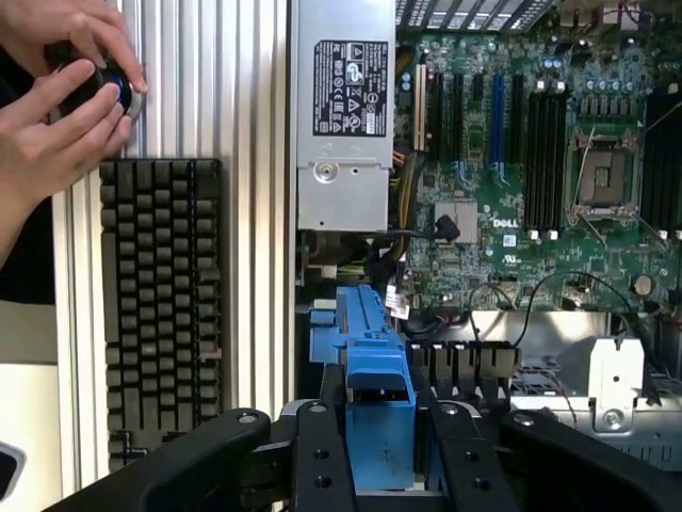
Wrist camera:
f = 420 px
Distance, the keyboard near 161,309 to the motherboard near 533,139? 0.423 m
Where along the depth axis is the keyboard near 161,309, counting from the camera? 0.431 m
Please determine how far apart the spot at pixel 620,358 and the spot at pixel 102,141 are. 0.518 m
